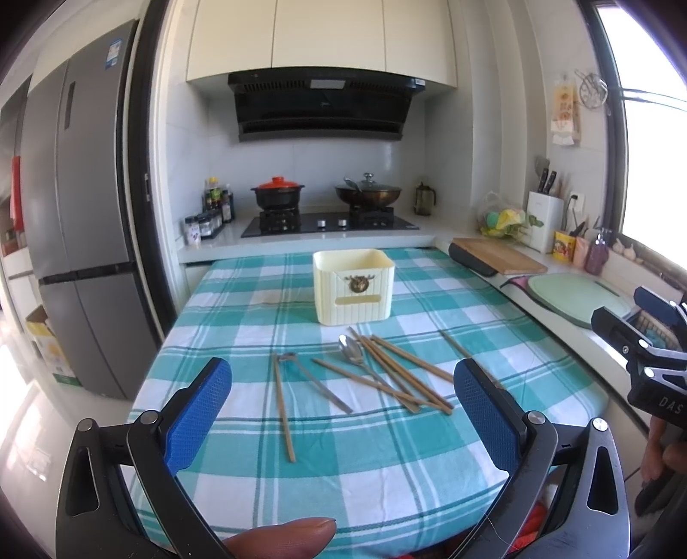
> So which is further, the metal spoon near (290, 356) or the fridge near (115, 309)?
the fridge
> For a two-finger grasp, how wide is the cream utensil holder near (354, 282)? Round it.
approximately 16 centimetres
> Length of the straight line joining the fridge near (115, 309) and the cream utensil holder near (354, 282)? Round it.
approximately 105 centimetres
